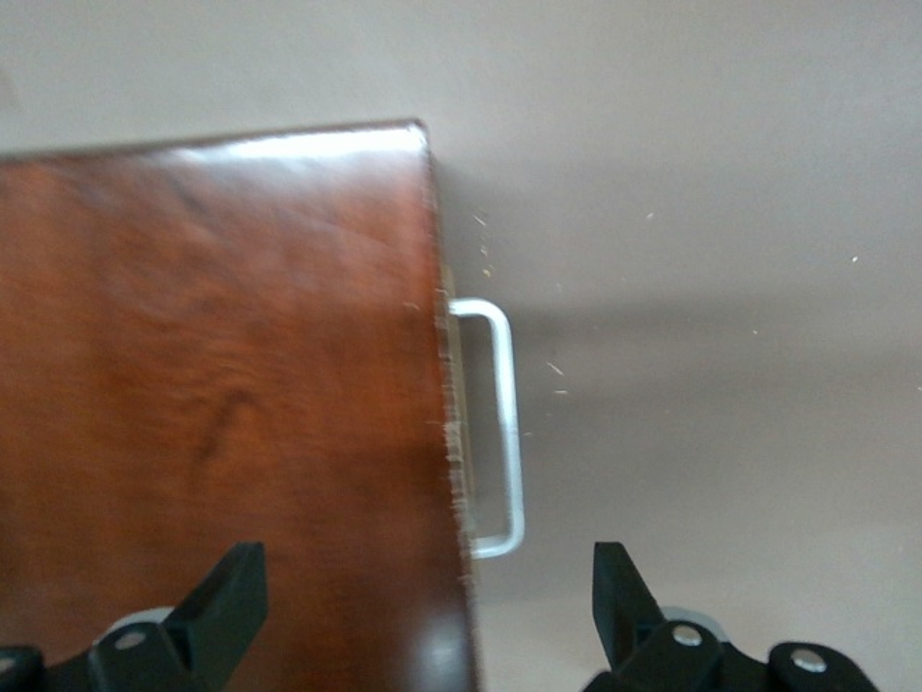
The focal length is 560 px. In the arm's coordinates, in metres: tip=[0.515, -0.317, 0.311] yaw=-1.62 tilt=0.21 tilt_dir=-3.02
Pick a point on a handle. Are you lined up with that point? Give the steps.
Handle: pixel (491, 547)
Going straight down, the gripper lands at: (435, 412)
Offset right in the picture ≈ 0.043 m
Offset up in the picture ≈ -0.225 m
Picture right, in the arm's axes = (cos(yaw), sin(yaw)) = (cos(-1.62), sin(-1.62)) = (-0.049, -0.999)
Picture up, in the arm's axes = (-sin(yaw), cos(yaw)) = (0.999, -0.049)
Move = offset right × picture right + offset up × picture up = 0.043 × (-0.049, -0.999) + (-0.225) × (0.999, -0.049) = (-0.227, -0.032) m
Target = tip + move = (0.515, -0.317) + (-0.227, -0.032) = (0.288, -0.349) m
Distance to move = √((-0.227)² + (-0.032)²) = 0.229 m
Lined up (within 0.02 m)? 0.229 ≥ 0.02, so no
